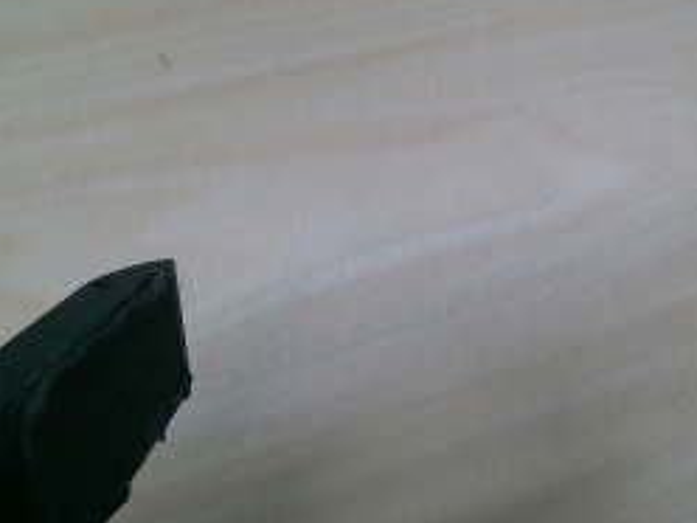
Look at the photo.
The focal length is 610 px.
Input: Camera distance of the surface at <88, 276>?
Output: The surface at <88, 276> sits about 14.4 cm away.
Input: What's the 3D distance the surface at <88, 276> to the surface at <237, 437>?
Output: Just about 5.2 cm.
Input: Is it the surface at <237, 437> or the surface at <307, 215> that's farther from the camera?
Output: It's the surface at <307, 215>.
Input: From the camera's point of view, which is nearer: the surface at <490, 451> or the surface at <170, 35>?
Output: I'd say the surface at <490, 451>.
Input: please estimate depth for the surface at <203, 310>
Output: Maybe 13.8 cm.
